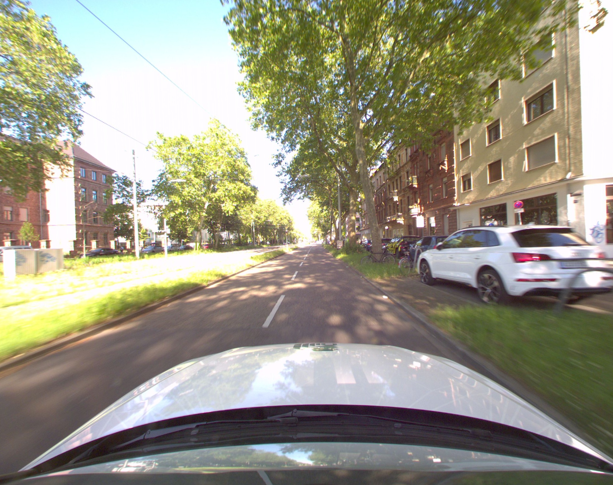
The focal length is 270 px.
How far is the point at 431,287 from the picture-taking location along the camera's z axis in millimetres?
7514

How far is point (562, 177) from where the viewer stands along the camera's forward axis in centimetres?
1419

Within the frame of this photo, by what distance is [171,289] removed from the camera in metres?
7.61

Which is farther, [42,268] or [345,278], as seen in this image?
[42,268]

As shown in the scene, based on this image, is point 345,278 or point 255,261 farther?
point 255,261

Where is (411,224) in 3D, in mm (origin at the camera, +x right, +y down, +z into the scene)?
(14985, -2445, 37770)

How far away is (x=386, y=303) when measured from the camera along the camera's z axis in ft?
21.3

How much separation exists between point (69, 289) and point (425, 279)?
36.5ft

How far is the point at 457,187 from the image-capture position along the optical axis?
24873mm

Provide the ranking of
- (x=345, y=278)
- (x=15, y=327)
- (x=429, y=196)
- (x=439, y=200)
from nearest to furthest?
(x=15, y=327), (x=345, y=278), (x=439, y=200), (x=429, y=196)

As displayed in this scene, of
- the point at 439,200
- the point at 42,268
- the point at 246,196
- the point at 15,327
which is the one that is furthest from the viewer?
the point at 246,196

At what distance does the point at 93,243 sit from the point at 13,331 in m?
48.0

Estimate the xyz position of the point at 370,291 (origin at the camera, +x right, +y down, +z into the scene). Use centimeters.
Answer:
(193, 145, 808)

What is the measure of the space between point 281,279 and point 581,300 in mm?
8419

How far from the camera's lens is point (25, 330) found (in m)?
4.08

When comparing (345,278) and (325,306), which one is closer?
(325,306)

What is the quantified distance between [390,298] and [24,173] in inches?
1065

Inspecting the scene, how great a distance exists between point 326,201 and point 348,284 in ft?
132

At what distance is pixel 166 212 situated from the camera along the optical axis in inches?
1407

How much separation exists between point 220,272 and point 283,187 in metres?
25.0

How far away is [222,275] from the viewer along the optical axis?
1146cm

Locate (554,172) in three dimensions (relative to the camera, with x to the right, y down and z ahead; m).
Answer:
(13.87, -3.84, 14.64)

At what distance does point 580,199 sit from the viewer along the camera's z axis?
13.3 m
